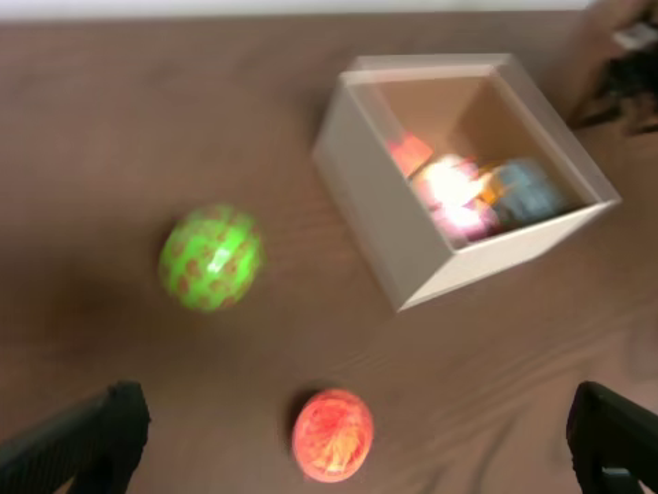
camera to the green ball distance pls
roughly 11.5 in

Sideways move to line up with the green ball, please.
left by 3.6 in

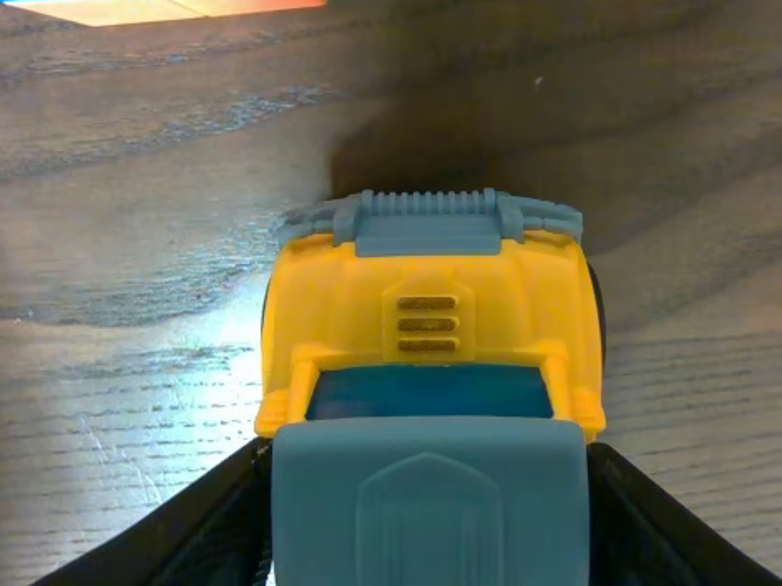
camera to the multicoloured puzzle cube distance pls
roughly 4.1 in

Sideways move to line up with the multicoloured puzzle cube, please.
left by 2.5 in

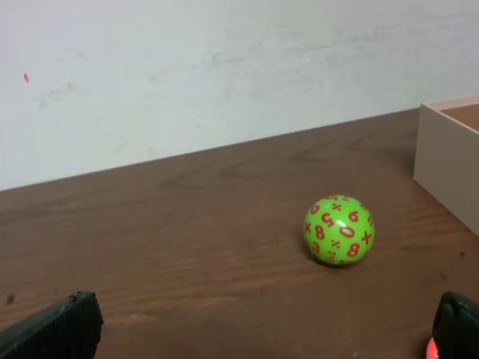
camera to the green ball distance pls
roughly 12.2 in

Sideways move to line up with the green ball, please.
right by 2.7 in

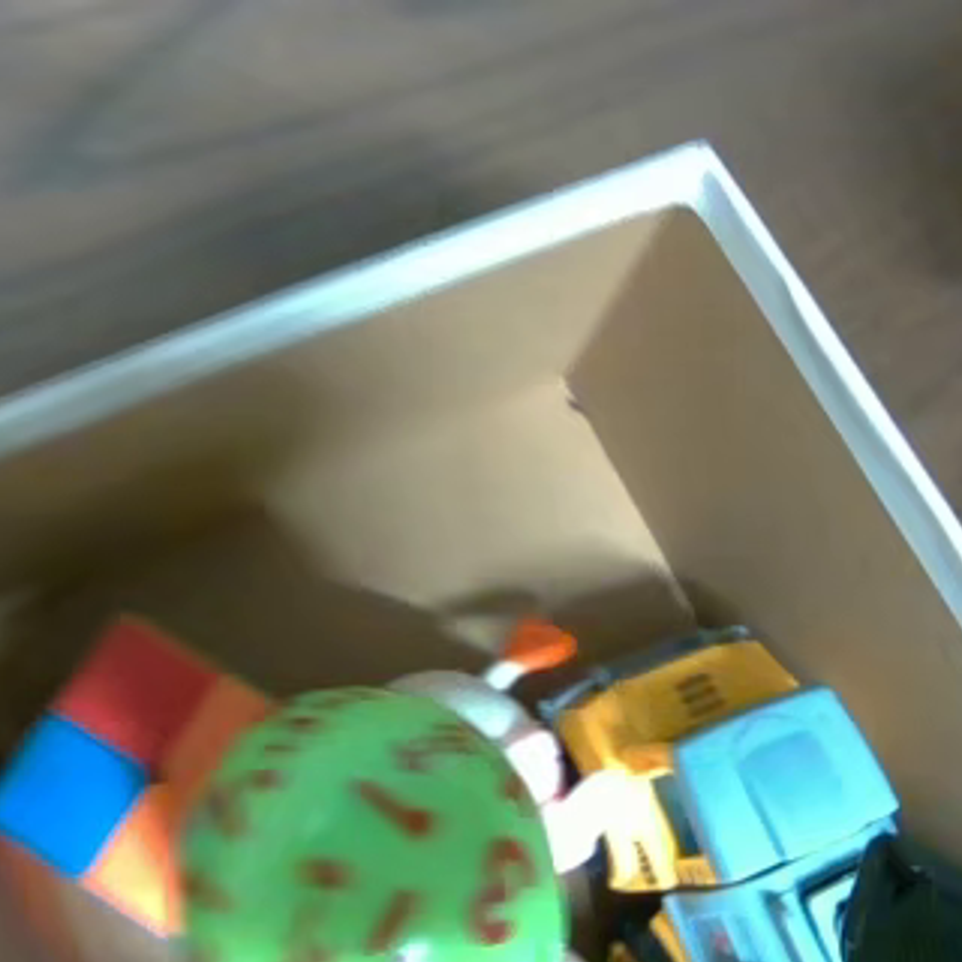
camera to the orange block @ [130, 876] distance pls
roughly 7.3 in

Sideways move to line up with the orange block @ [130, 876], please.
left by 1.8 in

